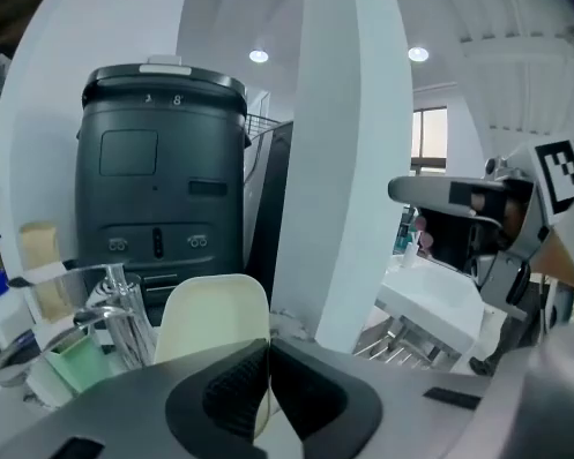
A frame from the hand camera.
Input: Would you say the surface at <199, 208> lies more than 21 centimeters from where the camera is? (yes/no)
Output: yes
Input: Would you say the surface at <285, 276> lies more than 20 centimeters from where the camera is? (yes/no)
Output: yes
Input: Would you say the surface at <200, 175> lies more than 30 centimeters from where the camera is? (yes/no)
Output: yes
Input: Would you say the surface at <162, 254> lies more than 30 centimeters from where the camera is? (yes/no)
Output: yes
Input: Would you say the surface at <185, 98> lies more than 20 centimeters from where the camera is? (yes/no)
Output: yes
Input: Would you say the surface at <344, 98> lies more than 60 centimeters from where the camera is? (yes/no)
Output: no
